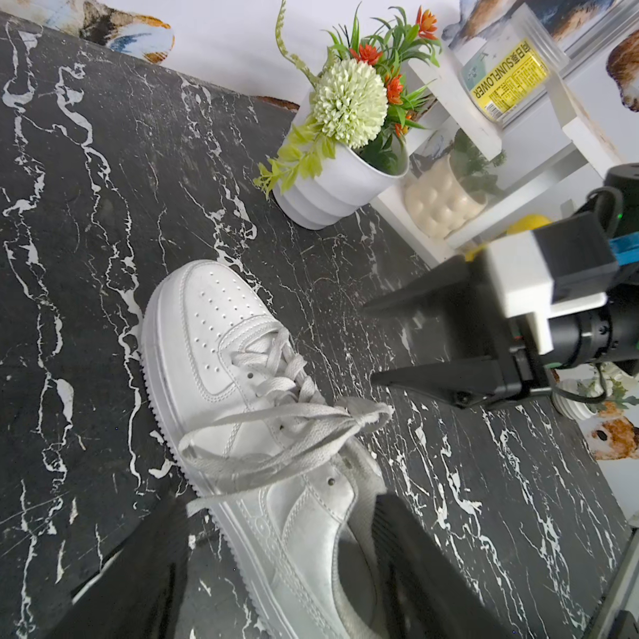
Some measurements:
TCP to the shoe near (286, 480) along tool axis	7.6 centimeters
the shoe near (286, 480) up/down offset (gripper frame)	8.1 centimeters down
